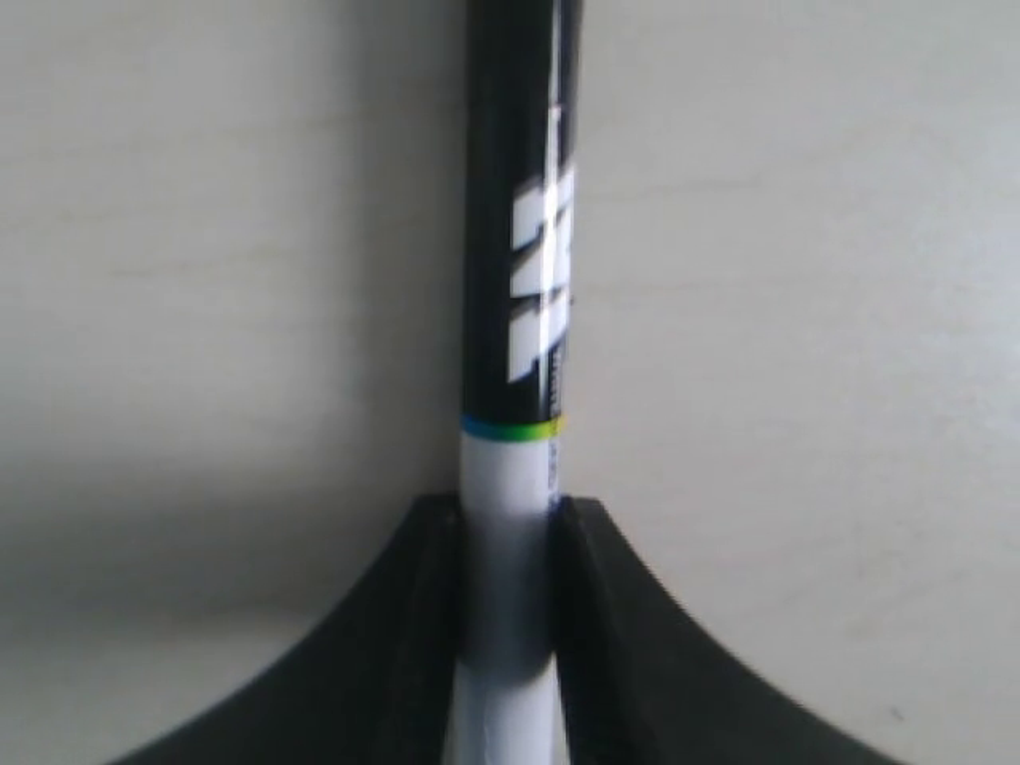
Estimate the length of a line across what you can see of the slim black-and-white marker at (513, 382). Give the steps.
True span ~ 1.3 cm
Edge pixels: (465, 381), (562, 383)
Apparent span = sqrt((562 - 465)**2 + (383 - 381)**2) = 97 px
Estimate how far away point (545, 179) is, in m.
0.096
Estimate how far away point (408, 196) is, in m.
0.108
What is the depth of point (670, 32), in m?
0.110
